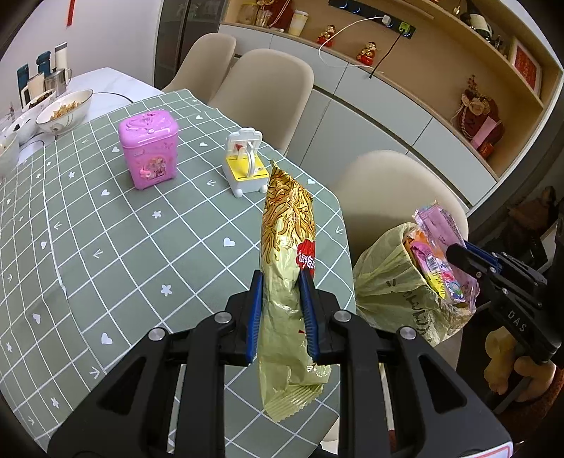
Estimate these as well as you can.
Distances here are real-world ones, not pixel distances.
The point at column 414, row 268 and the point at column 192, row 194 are 343 mm apart.
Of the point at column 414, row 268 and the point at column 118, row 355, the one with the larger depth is the point at column 414, row 268.
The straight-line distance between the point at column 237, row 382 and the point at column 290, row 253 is 165 mm.
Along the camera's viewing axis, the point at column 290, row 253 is 119 mm out.
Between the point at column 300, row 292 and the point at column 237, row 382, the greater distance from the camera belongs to the point at column 237, row 382.
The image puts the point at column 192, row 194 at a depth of 297 mm.
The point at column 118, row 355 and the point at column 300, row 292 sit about 212 mm from each other.
